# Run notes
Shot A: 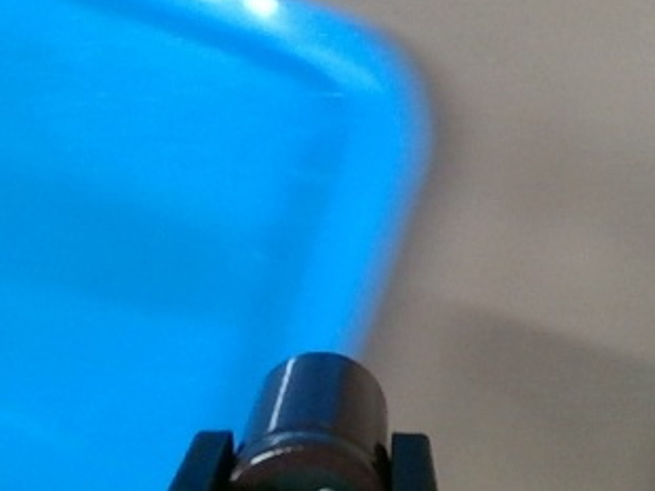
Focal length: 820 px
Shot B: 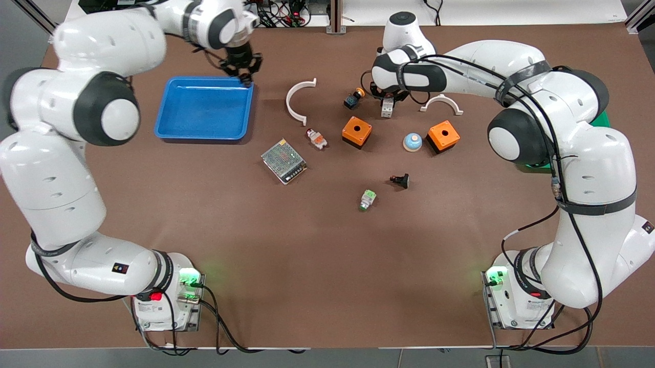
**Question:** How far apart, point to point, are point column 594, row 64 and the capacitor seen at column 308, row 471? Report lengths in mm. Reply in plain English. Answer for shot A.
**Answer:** The direct distance between point column 594, row 64 and the capacitor seen at column 308, row 471 works out to 165 mm.

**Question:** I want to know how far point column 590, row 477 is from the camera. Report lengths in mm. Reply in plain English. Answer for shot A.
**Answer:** Point column 590, row 477 has a depth from the camera of 278 mm.

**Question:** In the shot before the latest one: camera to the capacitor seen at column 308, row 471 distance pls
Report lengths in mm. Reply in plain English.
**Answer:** The capacitor seen at column 308, row 471 has a depth from the camera of 139 mm.

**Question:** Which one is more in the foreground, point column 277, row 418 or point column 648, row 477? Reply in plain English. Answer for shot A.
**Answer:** Looking at point column 277, row 418 and point column 648, row 477, what sits nearer the lens is point column 277, row 418.

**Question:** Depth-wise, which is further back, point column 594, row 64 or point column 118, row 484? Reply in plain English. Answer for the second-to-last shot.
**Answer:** For point column 594, row 64 versus point column 118, row 484, the deeper object is point column 118, row 484.

